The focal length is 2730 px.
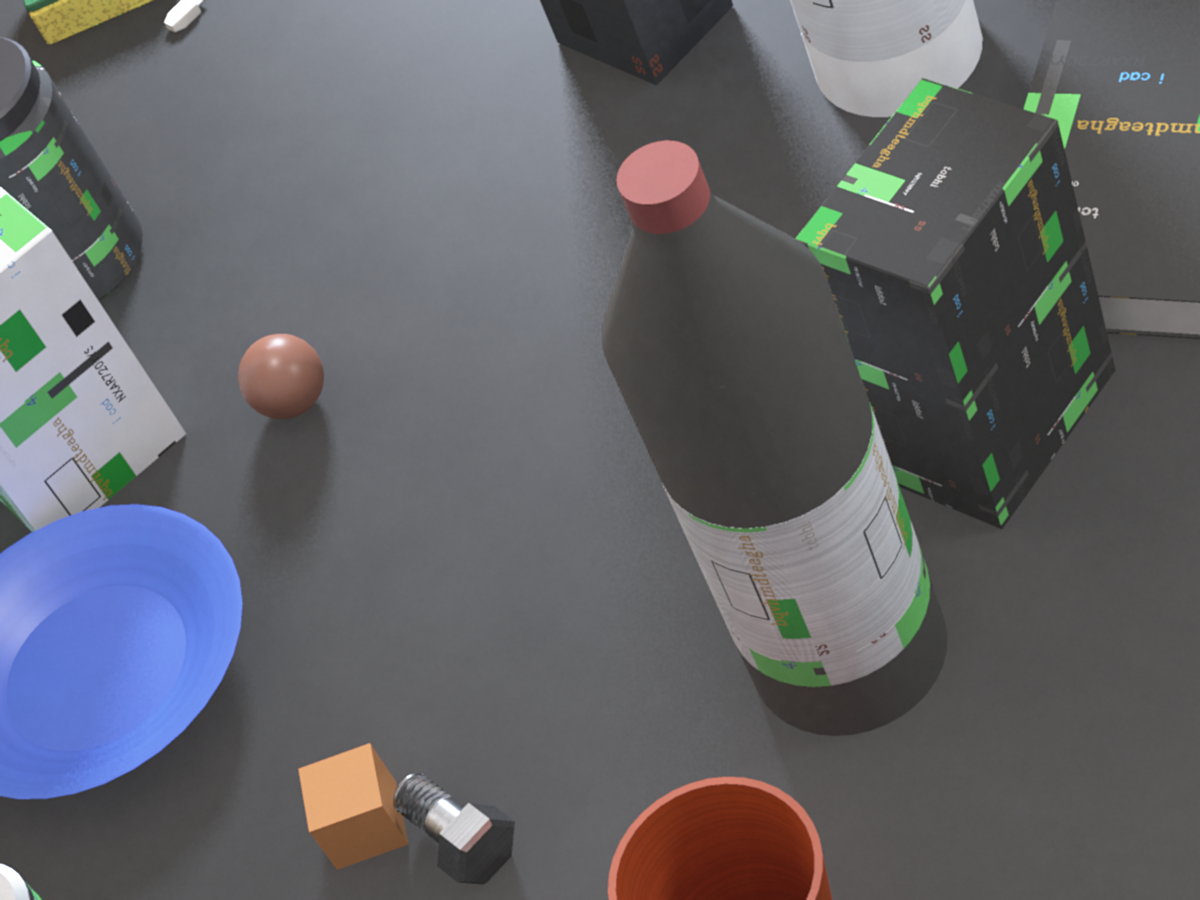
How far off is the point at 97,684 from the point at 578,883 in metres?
0.280

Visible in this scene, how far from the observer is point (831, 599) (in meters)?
1.093

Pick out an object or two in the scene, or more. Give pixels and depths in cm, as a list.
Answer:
- block (352,806): 117.9 cm
- bottle (769,452): 101.8 cm

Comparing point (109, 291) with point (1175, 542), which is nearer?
point (1175, 542)

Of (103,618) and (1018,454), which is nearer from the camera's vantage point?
(1018,454)

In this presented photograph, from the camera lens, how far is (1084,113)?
1.310m

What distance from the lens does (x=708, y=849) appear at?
3.520 ft

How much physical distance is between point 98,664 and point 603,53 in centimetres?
42.6

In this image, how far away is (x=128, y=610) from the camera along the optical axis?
4.349ft

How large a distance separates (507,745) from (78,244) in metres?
0.400

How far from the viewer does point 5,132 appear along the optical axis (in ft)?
4.513

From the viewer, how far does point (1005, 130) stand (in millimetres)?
1123

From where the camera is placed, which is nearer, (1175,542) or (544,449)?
(1175,542)

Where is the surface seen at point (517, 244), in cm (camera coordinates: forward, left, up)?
(140.6, 4.3, 10.6)

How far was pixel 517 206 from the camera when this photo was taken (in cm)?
142.3

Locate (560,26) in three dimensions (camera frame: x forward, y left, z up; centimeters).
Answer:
(147.3, 2.1, 22.9)

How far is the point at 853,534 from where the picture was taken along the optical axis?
3.519ft

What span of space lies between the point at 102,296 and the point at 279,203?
10.7 centimetres
